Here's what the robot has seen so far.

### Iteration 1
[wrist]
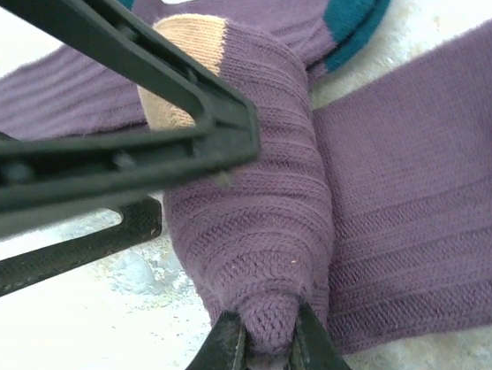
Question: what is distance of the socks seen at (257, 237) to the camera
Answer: Around 8.8 cm.

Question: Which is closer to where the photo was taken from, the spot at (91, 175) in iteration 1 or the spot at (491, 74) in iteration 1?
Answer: The spot at (91, 175) in iteration 1.

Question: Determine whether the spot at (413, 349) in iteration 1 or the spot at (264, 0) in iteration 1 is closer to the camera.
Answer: The spot at (413, 349) in iteration 1.


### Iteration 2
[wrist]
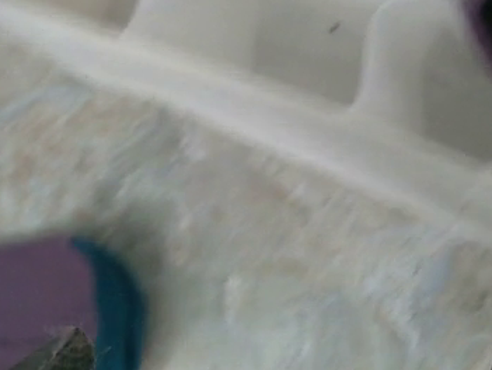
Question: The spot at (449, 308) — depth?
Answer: Around 23.0 cm.


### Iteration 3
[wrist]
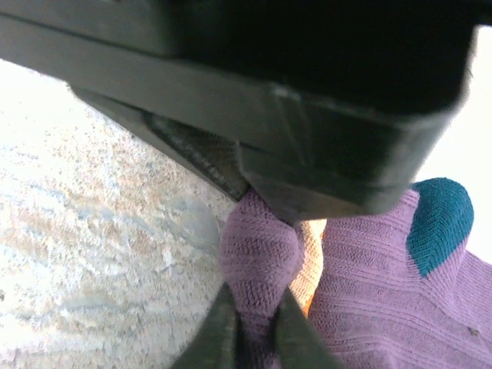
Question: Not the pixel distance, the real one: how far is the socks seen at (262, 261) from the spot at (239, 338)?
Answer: Around 2.0 cm.

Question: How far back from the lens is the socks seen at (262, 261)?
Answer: Around 8.2 cm.

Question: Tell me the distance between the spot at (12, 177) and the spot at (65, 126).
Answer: Around 2.2 cm.

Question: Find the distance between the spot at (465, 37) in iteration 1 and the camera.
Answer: Around 12.2 cm.


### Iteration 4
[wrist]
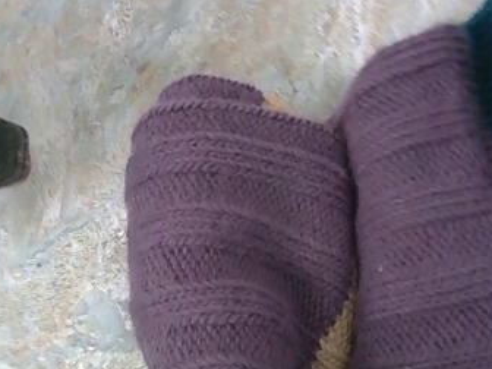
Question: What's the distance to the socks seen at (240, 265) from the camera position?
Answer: Around 8.8 cm.

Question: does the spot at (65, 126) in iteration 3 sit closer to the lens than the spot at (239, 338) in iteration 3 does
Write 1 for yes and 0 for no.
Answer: 0

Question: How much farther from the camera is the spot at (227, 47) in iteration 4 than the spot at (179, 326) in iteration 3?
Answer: 6.0 cm.

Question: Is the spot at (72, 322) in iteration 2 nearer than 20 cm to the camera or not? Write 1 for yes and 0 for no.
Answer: 0

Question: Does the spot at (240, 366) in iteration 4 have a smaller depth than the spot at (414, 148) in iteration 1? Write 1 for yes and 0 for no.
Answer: 1

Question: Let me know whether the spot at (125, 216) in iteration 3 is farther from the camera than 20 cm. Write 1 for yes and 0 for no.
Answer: 0

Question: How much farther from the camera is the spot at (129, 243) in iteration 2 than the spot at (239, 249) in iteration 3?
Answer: 18.3 cm.

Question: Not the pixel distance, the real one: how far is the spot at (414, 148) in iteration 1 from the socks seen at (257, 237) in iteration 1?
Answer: Around 6.6 cm.

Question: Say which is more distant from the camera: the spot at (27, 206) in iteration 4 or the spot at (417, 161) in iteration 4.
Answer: The spot at (27, 206) in iteration 4.

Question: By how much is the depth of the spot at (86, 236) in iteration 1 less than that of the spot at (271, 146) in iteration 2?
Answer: 13.0 cm.

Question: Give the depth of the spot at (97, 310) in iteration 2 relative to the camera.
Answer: Around 24.2 cm.

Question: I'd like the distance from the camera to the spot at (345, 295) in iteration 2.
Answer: Around 24.1 cm.

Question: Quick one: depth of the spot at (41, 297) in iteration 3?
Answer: Around 8.5 cm.

